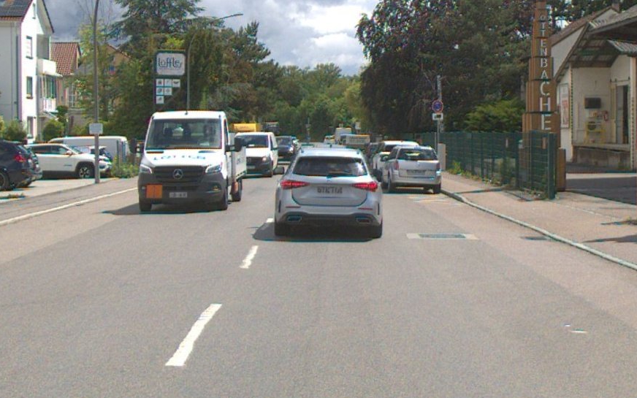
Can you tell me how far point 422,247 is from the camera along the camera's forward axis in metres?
18.3

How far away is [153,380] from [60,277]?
6481 millimetres

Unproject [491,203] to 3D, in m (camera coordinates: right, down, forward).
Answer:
(4.60, 0.11, 31.21)

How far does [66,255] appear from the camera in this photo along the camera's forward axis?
1698 cm

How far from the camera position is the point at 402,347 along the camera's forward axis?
9089 millimetres

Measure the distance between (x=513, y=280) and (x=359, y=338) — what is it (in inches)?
179

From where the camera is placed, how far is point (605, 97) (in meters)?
62.2

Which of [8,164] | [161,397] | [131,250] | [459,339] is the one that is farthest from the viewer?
[8,164]

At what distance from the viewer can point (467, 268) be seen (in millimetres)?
15242

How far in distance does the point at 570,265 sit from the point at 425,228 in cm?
668

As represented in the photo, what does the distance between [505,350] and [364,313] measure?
7.07ft

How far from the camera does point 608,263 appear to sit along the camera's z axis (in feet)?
53.6

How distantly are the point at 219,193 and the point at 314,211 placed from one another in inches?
347

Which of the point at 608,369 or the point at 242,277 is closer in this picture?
the point at 608,369

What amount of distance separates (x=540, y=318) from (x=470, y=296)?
5.02 ft

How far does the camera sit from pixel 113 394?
7.34m

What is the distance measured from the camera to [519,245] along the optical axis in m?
18.9

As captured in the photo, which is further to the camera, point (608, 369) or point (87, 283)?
point (87, 283)

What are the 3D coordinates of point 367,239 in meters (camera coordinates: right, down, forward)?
(0.81, 0.64, 19.73)

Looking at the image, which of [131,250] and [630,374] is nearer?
[630,374]

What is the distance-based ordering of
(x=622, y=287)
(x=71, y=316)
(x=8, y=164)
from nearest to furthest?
1. (x=71, y=316)
2. (x=622, y=287)
3. (x=8, y=164)

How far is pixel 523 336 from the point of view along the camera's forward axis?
9.82m

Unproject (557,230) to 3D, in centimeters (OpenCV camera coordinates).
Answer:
(442, 56, 2181)
